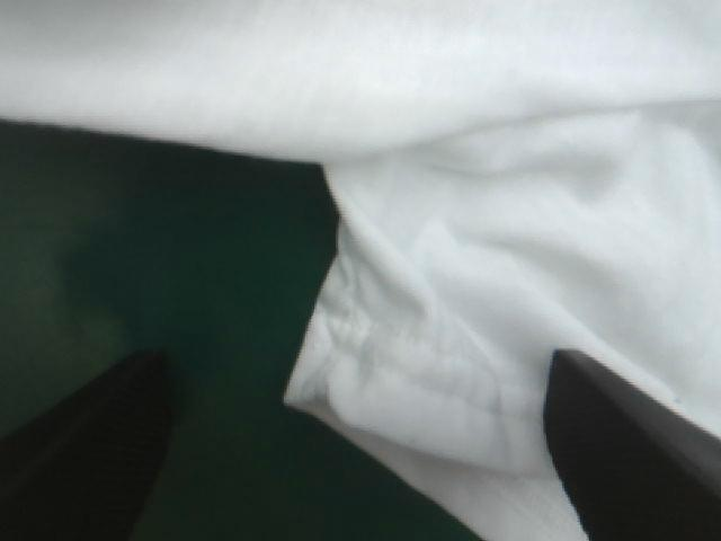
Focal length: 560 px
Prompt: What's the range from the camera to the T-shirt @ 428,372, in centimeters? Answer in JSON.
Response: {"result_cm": 11.2}

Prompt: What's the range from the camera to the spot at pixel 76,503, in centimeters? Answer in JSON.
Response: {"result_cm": 8.4}

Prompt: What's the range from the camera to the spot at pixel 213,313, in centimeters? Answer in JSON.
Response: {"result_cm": 11.6}

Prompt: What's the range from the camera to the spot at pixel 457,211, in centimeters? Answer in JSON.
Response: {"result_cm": 11.1}

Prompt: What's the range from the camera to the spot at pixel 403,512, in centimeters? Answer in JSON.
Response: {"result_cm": 13.5}

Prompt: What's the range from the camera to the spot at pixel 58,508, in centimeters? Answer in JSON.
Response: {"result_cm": 7.9}

